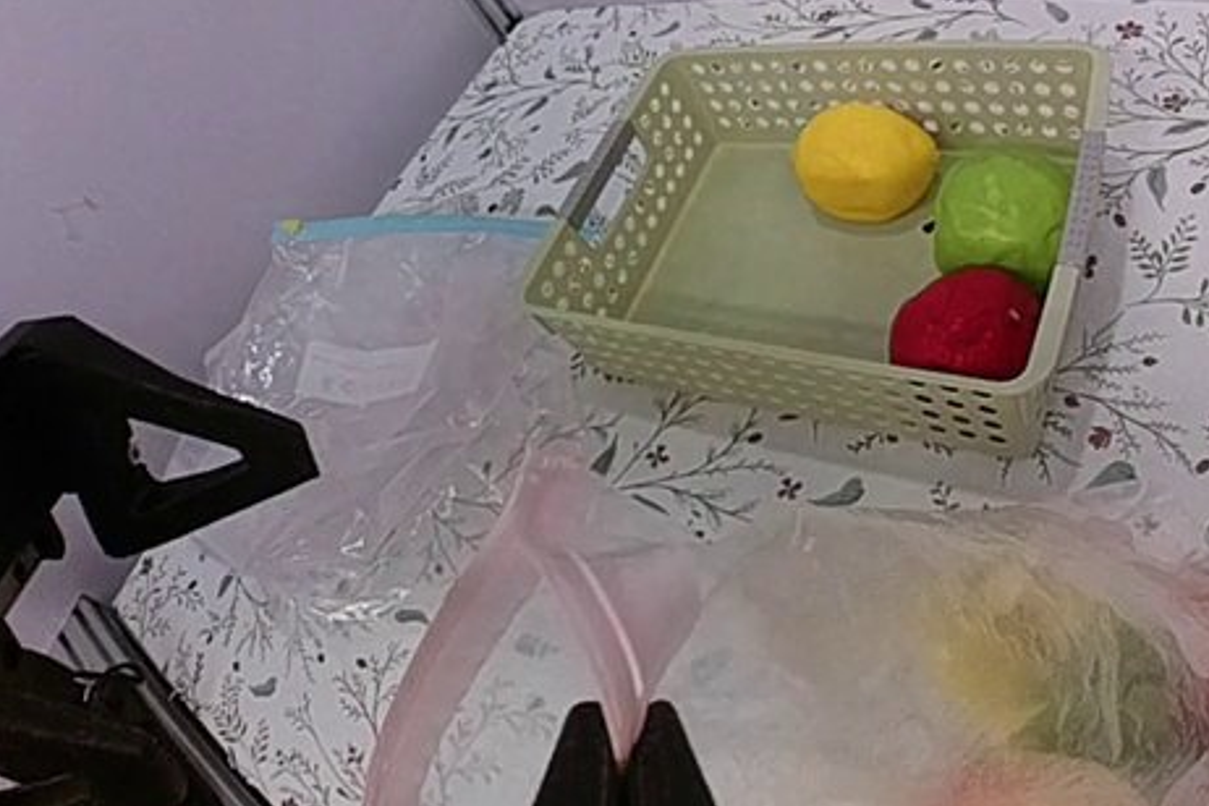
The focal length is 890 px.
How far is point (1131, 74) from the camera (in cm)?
47.9
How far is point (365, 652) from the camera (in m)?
0.50
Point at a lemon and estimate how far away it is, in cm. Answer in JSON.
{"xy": [864, 163], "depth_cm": 47.2}
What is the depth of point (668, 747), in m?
0.08
